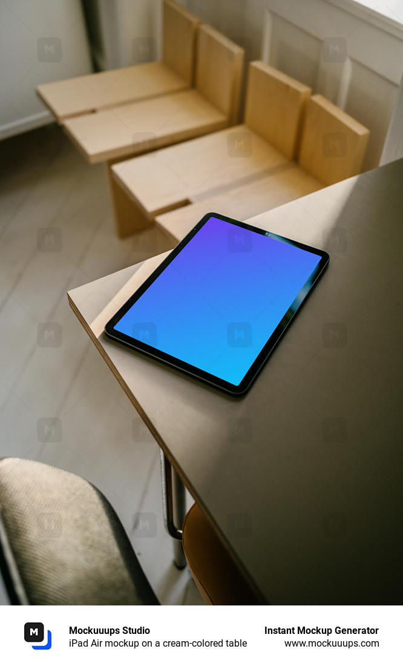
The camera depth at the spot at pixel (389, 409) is 72.9 cm.
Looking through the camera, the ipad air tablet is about 80.9 cm away.
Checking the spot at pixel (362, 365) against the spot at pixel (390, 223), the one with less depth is the spot at pixel (362, 365).
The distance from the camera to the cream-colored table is 72.7 cm.
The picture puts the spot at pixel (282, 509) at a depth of 66.7 cm.
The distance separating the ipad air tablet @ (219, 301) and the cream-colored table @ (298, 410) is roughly 17.4 cm.
